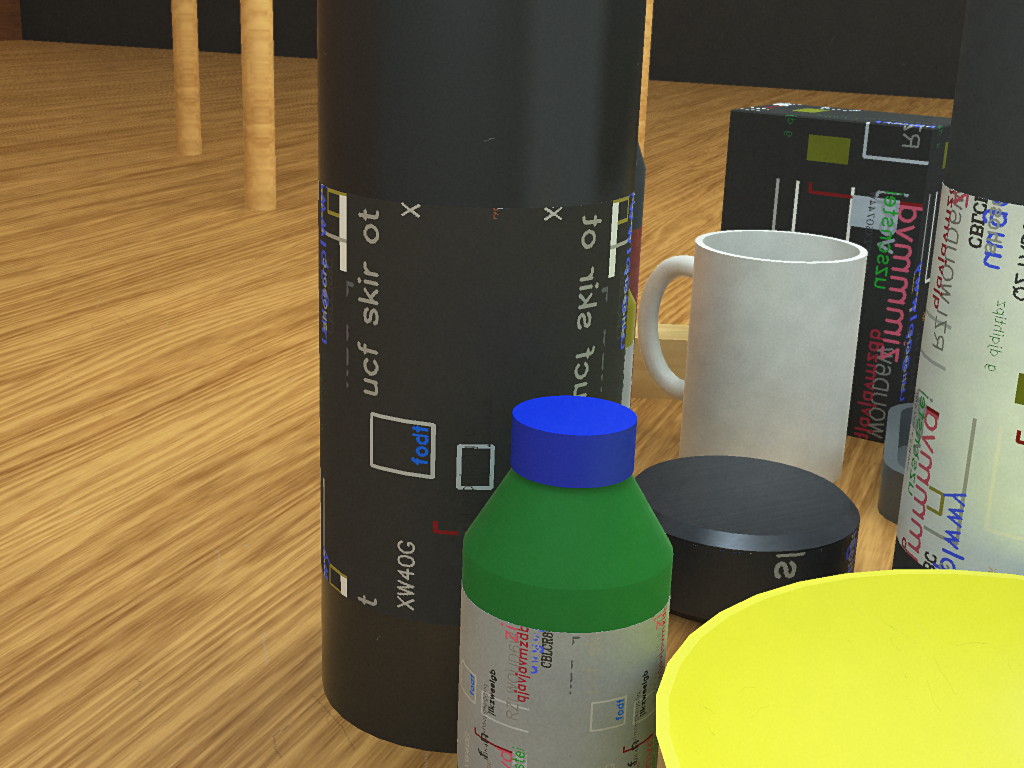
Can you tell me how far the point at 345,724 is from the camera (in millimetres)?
383

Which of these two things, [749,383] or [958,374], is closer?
[958,374]

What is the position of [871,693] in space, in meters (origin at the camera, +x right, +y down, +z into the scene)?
(0.099, 0.086, 0.363)

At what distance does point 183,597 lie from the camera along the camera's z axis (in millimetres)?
457

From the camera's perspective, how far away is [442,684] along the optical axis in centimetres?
36.5

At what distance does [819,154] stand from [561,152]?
33.0 centimetres

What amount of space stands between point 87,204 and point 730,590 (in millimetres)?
912

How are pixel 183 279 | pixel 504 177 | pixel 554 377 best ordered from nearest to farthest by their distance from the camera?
pixel 504 177 → pixel 554 377 → pixel 183 279

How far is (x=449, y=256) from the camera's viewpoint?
1.080ft

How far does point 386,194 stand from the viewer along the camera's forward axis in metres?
0.33

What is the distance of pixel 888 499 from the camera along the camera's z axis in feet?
1.79

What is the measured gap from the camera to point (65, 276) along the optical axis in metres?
0.92

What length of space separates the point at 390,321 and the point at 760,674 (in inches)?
5.31

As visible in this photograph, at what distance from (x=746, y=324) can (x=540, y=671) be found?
280 mm

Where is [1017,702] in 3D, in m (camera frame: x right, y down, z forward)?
(0.140, 0.088, 0.364)

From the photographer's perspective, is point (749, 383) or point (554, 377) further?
point (749, 383)

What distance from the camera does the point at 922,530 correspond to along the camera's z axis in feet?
1.33
